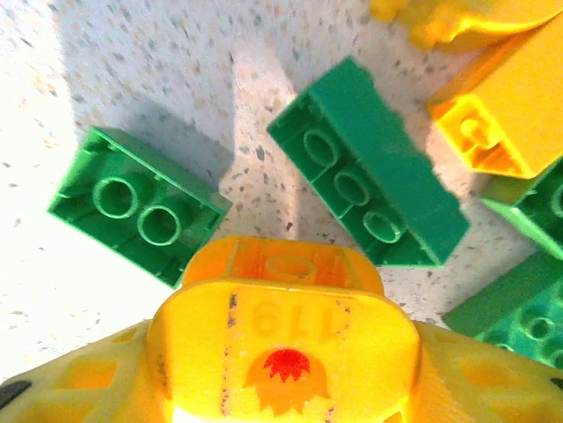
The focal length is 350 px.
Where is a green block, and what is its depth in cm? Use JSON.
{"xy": [124, 194], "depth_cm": 11.4}
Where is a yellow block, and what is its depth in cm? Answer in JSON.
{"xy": [499, 112], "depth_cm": 9.4}
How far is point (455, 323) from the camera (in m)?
0.14
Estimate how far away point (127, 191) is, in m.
0.12
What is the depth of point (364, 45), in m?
0.12
